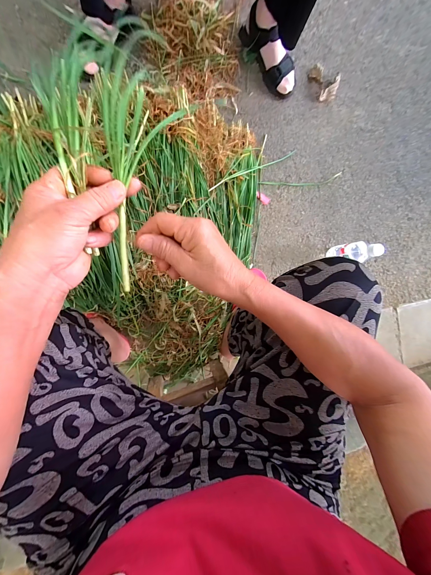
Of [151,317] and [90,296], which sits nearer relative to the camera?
[90,296]

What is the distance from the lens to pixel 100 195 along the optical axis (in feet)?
0.650

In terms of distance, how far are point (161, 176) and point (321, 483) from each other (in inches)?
25.11

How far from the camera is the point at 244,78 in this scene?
627 millimetres

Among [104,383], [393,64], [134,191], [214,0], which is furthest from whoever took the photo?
[393,64]

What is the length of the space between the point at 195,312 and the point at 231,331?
0.113 meters

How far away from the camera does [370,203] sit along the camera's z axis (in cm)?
68.1

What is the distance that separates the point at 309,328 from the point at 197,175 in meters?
0.473

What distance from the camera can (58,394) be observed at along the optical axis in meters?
0.243

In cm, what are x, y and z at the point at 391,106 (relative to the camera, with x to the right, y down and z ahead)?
(52.3, -53.6, 67.3)

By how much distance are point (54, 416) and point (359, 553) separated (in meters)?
0.284

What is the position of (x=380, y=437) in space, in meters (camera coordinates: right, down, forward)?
(0.161, 0.147, 0.221)

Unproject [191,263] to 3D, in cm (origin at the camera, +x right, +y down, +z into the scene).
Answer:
(-2.3, -2.3, 21.7)

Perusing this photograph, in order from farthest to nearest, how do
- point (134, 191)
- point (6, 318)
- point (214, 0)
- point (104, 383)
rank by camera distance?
point (214, 0) → point (104, 383) → point (134, 191) → point (6, 318)

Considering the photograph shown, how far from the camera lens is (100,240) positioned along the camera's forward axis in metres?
0.219

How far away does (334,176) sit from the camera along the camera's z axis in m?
0.672

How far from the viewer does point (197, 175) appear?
1.823 feet

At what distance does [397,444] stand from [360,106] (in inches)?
33.90

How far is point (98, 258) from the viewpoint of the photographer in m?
0.505

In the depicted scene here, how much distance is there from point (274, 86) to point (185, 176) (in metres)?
0.376

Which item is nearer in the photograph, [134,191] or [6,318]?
[6,318]

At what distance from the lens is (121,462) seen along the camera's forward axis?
0.276m

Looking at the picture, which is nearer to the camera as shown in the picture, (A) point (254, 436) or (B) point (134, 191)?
(B) point (134, 191)
